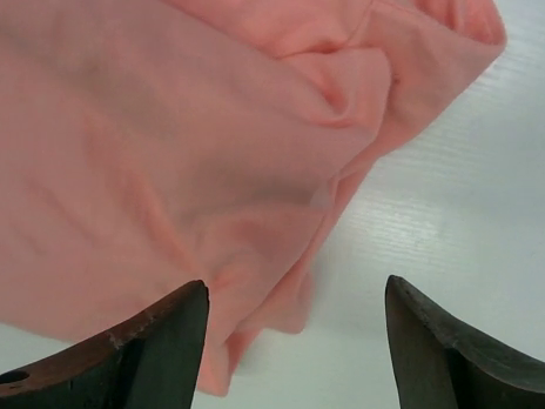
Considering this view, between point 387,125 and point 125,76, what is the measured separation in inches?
4.29

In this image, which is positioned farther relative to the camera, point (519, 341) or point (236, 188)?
point (519, 341)

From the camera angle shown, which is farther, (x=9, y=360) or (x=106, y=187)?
(x=9, y=360)

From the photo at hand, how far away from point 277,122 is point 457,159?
103 mm

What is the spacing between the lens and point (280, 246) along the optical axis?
20.4 centimetres

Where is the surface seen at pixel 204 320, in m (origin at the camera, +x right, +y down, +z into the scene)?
(-0.021, 0.036, 0.147)

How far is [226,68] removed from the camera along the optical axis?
0.587ft

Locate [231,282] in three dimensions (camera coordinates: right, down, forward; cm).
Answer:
(-1.8, 3.5, 20.9)

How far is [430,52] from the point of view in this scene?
7.09 inches

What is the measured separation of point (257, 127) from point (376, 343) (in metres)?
0.15

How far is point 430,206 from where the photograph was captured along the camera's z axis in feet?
0.77

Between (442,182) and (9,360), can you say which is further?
(9,360)

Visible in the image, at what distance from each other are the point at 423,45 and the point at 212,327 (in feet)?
0.50

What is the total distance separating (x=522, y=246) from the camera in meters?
0.24

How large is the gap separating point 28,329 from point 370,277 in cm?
17.0

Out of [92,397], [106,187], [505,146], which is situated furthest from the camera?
[505,146]

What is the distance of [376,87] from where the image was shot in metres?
0.18

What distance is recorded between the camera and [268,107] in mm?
175

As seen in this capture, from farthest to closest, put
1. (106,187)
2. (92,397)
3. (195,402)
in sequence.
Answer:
(195,402)
(106,187)
(92,397)

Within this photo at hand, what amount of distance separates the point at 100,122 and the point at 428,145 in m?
0.15

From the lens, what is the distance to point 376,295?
251 millimetres

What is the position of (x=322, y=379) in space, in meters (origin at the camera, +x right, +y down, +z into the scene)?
(0.030, 0.104, 0.271)

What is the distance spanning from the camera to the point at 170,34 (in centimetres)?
17.9
